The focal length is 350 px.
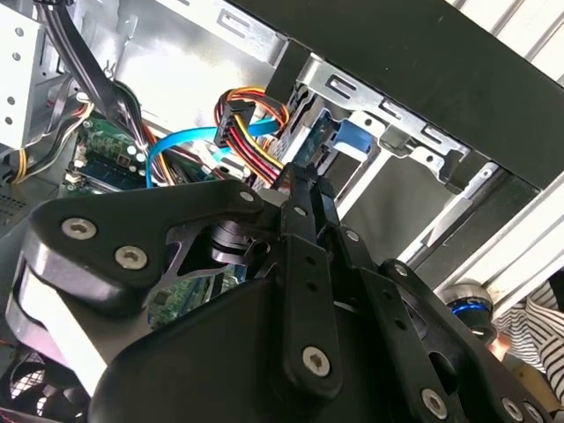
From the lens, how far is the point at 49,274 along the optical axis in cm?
6.5

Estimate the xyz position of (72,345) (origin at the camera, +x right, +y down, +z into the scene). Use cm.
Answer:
(-3.8, 2.5, 6.4)

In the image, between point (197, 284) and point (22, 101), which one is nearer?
point (22, 101)

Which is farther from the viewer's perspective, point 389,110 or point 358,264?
point 389,110

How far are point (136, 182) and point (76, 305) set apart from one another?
0.274m

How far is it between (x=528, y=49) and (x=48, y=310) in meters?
0.367

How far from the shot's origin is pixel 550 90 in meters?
0.132

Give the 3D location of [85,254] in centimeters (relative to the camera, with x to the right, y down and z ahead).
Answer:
(-3.7, 0.8, 6.5)

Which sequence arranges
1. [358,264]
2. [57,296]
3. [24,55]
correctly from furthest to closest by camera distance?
[24,55] > [358,264] > [57,296]

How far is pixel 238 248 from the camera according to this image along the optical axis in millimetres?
109

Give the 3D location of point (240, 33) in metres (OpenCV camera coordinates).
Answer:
(-0.015, -0.065, 0.128)

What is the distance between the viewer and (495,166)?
6.14 inches

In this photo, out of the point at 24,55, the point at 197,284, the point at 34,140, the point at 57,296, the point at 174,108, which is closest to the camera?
the point at 57,296

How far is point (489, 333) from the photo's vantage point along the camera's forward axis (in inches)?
15.64

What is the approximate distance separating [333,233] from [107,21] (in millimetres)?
208

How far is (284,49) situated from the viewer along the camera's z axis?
13.3cm

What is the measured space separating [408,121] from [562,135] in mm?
63

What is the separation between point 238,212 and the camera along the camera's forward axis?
0.104 metres

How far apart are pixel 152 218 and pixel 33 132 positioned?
20.4 cm

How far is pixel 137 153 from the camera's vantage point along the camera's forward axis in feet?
1.032

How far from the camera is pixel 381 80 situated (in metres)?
0.131

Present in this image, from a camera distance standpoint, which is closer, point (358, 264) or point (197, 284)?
point (358, 264)

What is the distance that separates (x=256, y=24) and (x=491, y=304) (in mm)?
437
